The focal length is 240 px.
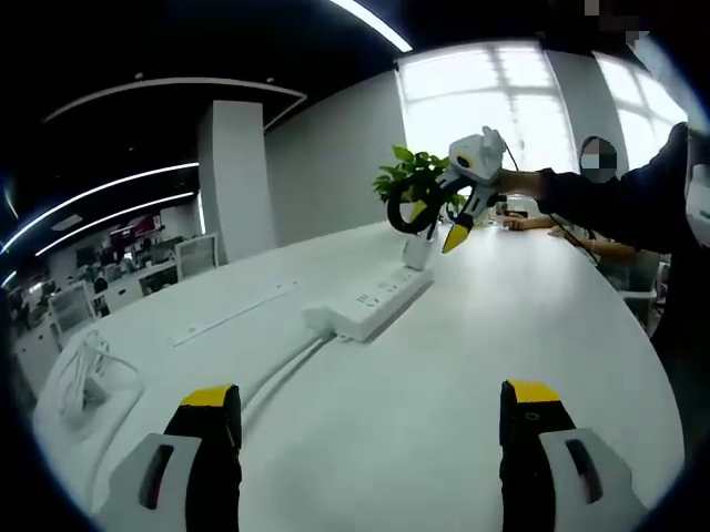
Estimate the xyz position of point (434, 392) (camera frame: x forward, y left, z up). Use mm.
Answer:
(158, -53, -87)

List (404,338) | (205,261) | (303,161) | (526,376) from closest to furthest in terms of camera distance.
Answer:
(526,376) → (404,338) → (205,261) → (303,161)

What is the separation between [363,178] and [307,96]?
5.078 ft

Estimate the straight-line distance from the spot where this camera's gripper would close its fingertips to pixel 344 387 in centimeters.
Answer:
6.7

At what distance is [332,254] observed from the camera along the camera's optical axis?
694mm

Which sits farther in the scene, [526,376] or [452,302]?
[452,302]

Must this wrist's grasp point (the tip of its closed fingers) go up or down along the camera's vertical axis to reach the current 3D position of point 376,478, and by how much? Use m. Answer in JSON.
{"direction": "down", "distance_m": 0.062}

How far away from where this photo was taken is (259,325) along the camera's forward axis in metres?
0.300

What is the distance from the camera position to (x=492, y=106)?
1.536 metres

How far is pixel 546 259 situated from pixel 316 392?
1.740ft

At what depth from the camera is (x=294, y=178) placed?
3.096 meters

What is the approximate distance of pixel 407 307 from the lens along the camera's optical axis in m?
0.303

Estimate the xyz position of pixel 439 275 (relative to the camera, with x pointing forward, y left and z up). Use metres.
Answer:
(0.408, -0.134, 0.006)

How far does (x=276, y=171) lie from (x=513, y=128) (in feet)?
10.760

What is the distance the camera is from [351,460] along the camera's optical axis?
0.111 meters

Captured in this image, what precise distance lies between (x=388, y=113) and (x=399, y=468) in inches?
109.13

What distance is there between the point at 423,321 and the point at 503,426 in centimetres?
19.1

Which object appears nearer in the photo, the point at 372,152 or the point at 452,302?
the point at 452,302

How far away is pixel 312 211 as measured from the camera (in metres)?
3.079

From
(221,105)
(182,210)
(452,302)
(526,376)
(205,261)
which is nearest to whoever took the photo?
(526,376)

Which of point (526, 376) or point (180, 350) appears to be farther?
point (180, 350)

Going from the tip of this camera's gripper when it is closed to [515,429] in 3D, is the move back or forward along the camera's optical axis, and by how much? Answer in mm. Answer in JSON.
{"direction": "back", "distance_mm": 64}

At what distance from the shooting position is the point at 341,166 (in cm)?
262.1

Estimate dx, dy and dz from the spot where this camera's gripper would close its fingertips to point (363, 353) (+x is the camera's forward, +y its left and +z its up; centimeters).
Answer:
(9.7, -0.1, -2.2)

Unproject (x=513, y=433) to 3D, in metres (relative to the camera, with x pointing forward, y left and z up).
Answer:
(0.059, -0.054, -0.057)

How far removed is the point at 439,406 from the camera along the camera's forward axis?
0.474 ft

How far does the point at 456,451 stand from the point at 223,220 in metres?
2.781
